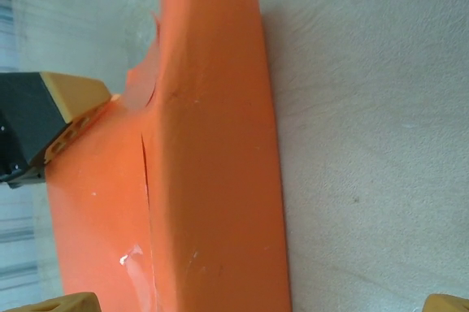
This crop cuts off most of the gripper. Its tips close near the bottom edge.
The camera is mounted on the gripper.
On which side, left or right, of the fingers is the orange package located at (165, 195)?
left
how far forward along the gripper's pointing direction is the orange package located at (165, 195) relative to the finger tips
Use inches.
~2.0 in
